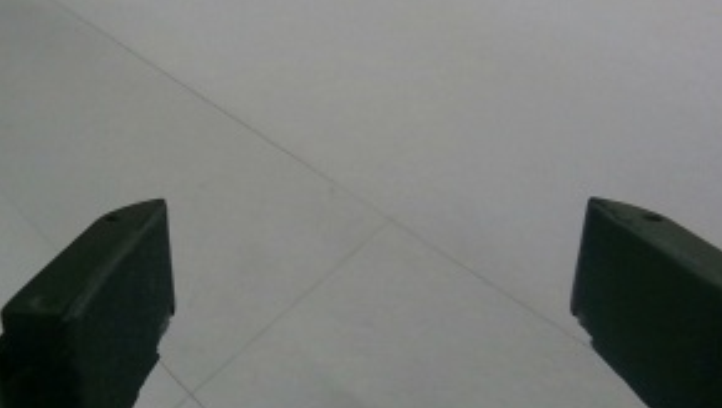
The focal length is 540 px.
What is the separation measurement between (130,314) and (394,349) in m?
0.103

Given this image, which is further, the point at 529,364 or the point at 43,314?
the point at 529,364

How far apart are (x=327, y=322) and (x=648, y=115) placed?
0.184 m

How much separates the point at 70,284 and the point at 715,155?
10.18 inches

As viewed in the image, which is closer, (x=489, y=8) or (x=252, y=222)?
(x=252, y=222)

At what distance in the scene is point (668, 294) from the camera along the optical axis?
7.2cm

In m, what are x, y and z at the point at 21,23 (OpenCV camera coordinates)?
(-0.187, -0.100, 0.283)

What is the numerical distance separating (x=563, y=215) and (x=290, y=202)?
0.343 feet

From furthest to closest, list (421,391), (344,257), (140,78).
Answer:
(140,78) → (344,257) → (421,391)

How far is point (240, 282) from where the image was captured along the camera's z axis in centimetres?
18.1

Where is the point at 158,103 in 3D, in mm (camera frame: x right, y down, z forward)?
(-94, -47, 244)

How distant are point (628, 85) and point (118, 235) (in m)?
0.263

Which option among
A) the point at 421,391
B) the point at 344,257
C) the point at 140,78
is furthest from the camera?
the point at 140,78

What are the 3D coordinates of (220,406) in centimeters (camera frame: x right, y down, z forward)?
(-4.0, 5.8, 15.2)

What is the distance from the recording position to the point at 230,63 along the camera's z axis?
26.9cm

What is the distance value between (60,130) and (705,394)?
24.1 centimetres

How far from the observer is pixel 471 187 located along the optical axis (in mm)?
219

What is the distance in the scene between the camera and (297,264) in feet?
0.615

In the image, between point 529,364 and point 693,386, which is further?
point 529,364

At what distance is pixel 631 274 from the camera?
77 mm

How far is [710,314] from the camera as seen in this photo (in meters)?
0.066

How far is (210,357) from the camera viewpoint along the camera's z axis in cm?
16.2

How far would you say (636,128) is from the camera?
0.827 ft
